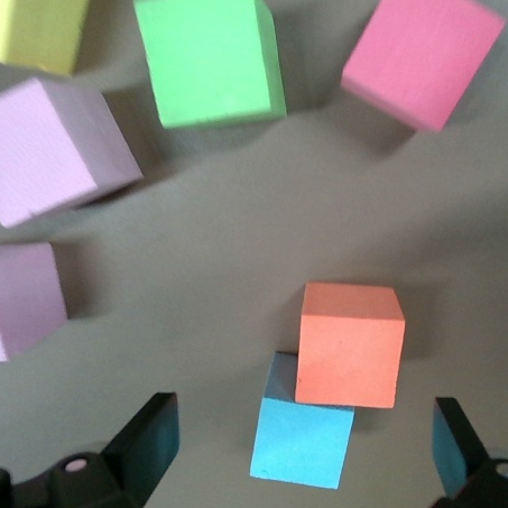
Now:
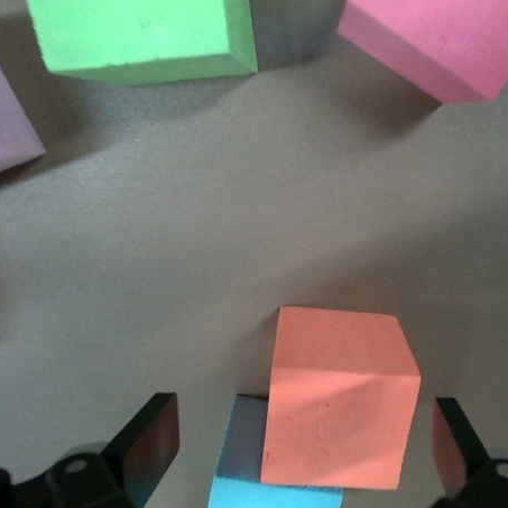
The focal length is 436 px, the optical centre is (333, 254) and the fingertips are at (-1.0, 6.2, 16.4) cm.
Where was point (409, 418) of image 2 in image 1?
[399, 351]
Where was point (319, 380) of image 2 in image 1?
[334, 326]
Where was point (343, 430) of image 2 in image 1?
[352, 361]
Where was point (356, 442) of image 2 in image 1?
[361, 370]
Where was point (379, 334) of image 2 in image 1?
[377, 296]
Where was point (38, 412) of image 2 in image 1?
[130, 366]
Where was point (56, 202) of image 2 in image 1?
[149, 210]
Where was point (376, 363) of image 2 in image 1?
[374, 314]
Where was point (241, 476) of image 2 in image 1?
[281, 398]
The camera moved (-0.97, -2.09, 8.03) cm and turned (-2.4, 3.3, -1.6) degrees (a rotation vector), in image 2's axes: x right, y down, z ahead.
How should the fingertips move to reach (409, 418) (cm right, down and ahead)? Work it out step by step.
Same point in image 1: (399, 351)
Lens distortion: small
Without the rotation = (399, 351) rotated by (2.4, -3.3, 1.6) degrees = (371, 333)
Disparity in y = 333 - 418 = -85 px
Pixels from centre = 333 - 254 = 79 px
Depth = (focal length · move down - pixels from centre · move ahead) / disparity = (436 · (-2.09) - 79 · 8.03) / (-85) = (-911.24 - 634.37) / (-85) = -1545.61 / (-85) = 18.2 cm
Right of the camera = (x - centre x) · depth / focal length = (409 - 333) · 18.2 / 436 = 3.2 cm
Down from the camera = (y - centre y) · depth / focal length = (418 - 254) · 18.2 / 436 = 6.8 cm
From the fingertips = (right, down, depth) - fingertips = (3.2, 6.8, 18.2) - (-1.0, 6.2, 16.4) = (4.2, 0.6, 1.8) cm
Between the fingers? no
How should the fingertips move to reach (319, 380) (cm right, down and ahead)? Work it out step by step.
Same point in image 1: (334, 326)
Lens distortion: small
Without the rotation = (334, 326) rotated by (2.4, -3.3, 1.6) degrees = (307, 307)
Disparity in y = 307 - 380 = -73 px
Pixels from centre = 307 - 254 = 53 px
Depth = (focal length · move down - pixels from centre · move ahead) / disparity = (436 · (-2.09) - 53 · 8.03) / (-73) = (-911.24 - 425.59) / (-73) = -1336.83 / (-73) = 18.3 cm
Right of the camera = (x - centre x) · depth / focal length = (319 - 333) · 18.3 / 436 = -0.6 cm
Down from the camera = (y - centre y) · depth / focal length = (380 - 254) · 18.3 / 436 = 5.3 cm
From the fingertips = (right, down, depth) - fingertips = (-0.6, 5.3, 18.3) - (-1.0, 6.2, 16.4) = (0.4, -0.9, 1.9) cm
Between the fingers? no
